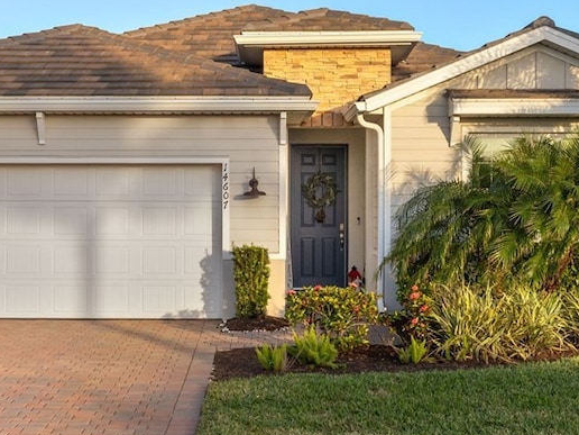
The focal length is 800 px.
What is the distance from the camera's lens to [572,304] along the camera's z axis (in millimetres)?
9664

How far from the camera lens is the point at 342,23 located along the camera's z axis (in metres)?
14.5

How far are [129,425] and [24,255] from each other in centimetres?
591

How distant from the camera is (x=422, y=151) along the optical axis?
12.0 meters

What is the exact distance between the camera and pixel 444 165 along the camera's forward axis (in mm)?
12064

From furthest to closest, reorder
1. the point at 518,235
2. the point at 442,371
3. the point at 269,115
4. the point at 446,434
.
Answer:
the point at 269,115 → the point at 518,235 → the point at 442,371 → the point at 446,434

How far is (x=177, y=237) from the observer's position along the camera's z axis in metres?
11.7

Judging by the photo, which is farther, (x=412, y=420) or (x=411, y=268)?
(x=411, y=268)

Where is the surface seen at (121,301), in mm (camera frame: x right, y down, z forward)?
(-2500, 1252, 11716)

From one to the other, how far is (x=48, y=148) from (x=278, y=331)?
431 centimetres

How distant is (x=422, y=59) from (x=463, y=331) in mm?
8350

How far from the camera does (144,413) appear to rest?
6.82 metres

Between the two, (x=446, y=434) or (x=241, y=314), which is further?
(x=241, y=314)

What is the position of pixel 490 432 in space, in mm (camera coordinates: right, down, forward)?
(1533, 1637, 6158)

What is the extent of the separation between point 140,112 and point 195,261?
231cm

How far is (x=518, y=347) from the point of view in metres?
8.88

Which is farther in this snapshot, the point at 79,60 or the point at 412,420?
the point at 79,60

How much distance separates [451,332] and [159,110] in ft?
17.3

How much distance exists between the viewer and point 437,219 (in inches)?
406

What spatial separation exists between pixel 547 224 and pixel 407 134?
312 cm

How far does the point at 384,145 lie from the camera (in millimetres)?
11978

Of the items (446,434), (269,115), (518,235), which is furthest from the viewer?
(269,115)

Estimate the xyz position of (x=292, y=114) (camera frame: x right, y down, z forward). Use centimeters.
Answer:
(3, -153, 1179)
